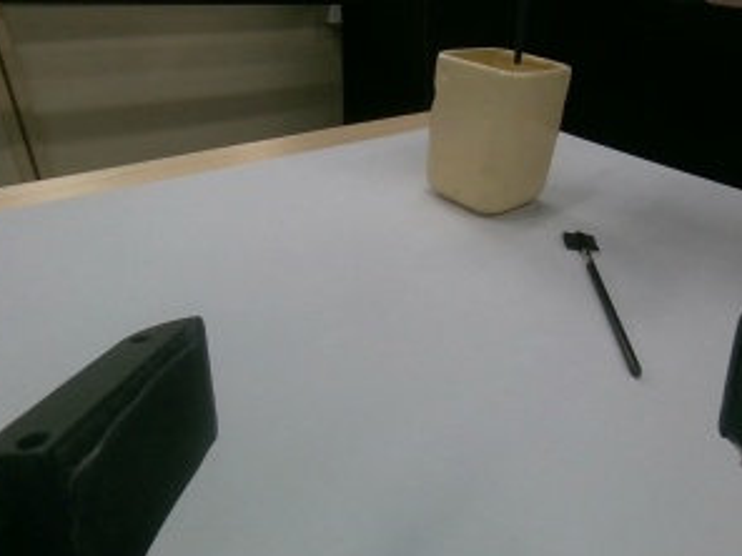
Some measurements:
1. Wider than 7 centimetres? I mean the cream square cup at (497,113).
Yep.
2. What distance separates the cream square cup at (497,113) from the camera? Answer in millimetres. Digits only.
383
